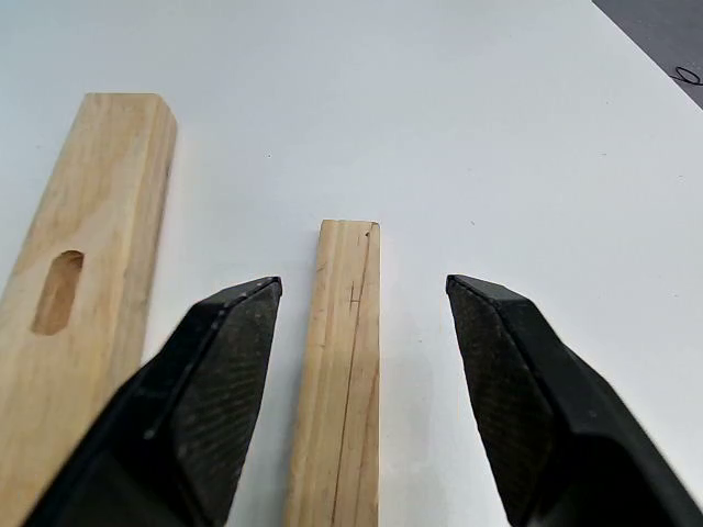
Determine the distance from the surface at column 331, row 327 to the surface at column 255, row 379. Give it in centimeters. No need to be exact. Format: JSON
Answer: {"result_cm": 4}
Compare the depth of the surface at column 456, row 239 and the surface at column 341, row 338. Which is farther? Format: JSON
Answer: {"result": "surface at column 456, row 239"}
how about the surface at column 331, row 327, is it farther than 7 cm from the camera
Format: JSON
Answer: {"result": true}
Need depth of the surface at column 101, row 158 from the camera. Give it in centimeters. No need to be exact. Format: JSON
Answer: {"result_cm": 15}
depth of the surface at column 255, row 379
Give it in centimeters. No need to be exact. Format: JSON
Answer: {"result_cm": 8}
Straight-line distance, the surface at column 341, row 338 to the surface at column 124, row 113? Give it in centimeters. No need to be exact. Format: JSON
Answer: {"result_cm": 15}
